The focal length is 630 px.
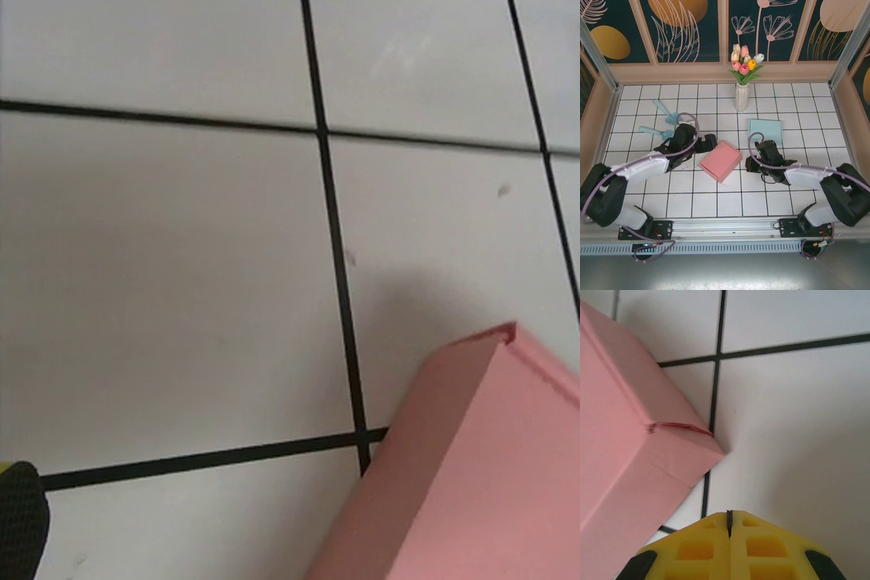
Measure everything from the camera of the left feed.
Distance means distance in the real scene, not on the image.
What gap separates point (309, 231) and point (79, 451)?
9.1cm

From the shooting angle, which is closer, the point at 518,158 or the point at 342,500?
the point at 342,500

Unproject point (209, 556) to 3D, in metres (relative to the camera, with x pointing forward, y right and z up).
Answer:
(0.168, -0.020, -0.069)

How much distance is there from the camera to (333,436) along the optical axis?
0.188 meters

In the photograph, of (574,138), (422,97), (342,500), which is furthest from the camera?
(574,138)

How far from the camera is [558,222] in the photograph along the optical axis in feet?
0.791

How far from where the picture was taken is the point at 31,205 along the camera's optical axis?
173 mm

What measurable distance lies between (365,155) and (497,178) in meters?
0.057

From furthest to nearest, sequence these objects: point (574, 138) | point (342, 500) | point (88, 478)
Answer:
point (574, 138), point (342, 500), point (88, 478)

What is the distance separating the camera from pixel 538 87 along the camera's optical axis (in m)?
0.255

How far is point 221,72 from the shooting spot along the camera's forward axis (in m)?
0.202

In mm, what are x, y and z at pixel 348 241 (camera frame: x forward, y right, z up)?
(205, 19, 16)

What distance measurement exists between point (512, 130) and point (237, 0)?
0.116m

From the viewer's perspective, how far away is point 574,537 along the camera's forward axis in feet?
0.543

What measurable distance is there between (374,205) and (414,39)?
0.245 ft

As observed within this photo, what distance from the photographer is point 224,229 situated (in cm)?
19.1

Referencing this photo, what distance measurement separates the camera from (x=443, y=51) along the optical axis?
0.240 meters

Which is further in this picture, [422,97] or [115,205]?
[422,97]

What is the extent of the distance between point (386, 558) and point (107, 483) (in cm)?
7.1

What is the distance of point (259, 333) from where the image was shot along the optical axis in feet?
0.614

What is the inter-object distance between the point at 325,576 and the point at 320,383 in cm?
5.2

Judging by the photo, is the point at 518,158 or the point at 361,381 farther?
the point at 518,158

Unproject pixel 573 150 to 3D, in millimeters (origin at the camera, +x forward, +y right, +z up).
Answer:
(254, 118, 58)
